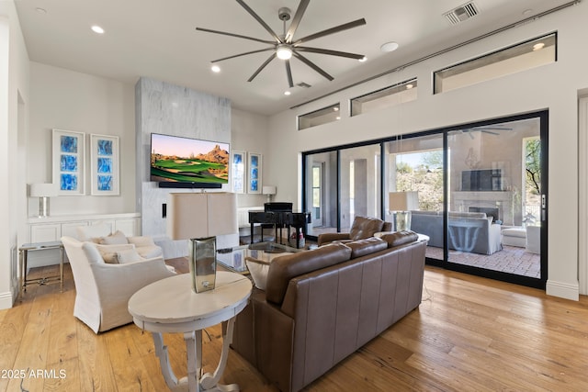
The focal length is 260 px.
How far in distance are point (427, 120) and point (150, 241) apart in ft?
15.9

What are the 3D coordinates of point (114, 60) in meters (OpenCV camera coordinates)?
(-3.00, -2.27, 4.41)

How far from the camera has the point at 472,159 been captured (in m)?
4.11

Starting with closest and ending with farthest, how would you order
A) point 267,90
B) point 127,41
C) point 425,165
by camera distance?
point 127,41
point 425,165
point 267,90

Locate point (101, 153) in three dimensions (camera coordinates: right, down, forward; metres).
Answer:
(-3.70, -0.81, 5.08)

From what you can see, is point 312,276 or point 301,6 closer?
point 312,276

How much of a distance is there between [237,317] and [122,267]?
1.29 metres

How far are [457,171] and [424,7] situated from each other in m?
2.41

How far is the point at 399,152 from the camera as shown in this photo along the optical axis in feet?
16.4

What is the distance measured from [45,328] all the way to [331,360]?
2718mm

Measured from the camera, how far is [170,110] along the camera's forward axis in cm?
536

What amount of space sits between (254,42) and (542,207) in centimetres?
451

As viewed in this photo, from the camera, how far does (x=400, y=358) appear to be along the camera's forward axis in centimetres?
207

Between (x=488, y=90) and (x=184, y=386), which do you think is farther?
(x=488, y=90)

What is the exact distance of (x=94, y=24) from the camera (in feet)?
11.5

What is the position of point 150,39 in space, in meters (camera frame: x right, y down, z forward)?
(-2.08, -2.26, 3.82)

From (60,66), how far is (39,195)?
233 centimetres

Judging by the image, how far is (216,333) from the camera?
2.48 meters

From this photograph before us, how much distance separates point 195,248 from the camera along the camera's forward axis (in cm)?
158

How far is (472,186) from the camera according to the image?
13.5ft

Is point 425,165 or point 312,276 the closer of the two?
point 312,276

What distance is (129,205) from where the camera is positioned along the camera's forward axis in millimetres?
5395

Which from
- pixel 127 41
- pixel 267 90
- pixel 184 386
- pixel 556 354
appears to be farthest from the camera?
pixel 267 90
